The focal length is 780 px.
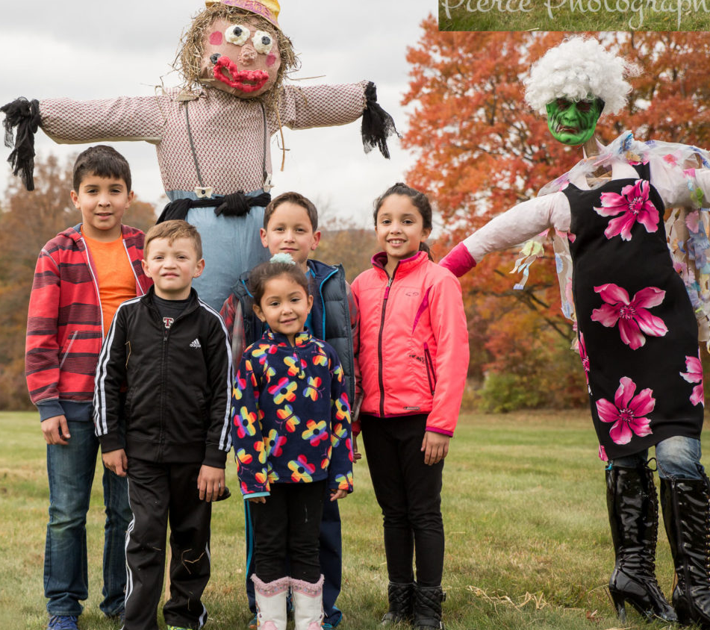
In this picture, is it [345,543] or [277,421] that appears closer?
[277,421]

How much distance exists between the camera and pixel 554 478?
7.51 meters

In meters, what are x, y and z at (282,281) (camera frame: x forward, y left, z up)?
(3.11, 0.29, 0.13)

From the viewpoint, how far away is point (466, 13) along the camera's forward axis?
994cm

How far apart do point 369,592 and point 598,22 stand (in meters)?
8.01

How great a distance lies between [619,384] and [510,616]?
1116 mm

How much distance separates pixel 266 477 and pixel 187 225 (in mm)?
1083

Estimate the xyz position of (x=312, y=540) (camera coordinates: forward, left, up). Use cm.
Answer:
(312, 17, -90)

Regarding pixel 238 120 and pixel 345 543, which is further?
pixel 345 543

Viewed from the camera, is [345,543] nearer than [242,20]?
No

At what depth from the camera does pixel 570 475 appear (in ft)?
25.0

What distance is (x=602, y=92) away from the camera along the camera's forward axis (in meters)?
3.40

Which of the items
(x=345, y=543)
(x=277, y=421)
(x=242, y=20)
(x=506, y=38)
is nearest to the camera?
(x=277, y=421)

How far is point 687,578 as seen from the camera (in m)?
3.16

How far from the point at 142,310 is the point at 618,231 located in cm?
199

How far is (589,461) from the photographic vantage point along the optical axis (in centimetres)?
862

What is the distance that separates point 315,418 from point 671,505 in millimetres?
1484

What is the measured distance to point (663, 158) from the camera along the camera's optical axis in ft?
11.3

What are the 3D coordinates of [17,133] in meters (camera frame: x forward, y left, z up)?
(3.51, 1.51, 0.81)

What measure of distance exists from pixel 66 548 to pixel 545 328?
48.1 ft

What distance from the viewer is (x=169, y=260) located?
3.14 metres

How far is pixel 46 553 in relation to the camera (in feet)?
11.1

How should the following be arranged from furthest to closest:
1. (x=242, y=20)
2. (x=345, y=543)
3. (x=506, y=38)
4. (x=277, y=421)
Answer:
(x=506, y=38), (x=345, y=543), (x=242, y=20), (x=277, y=421)
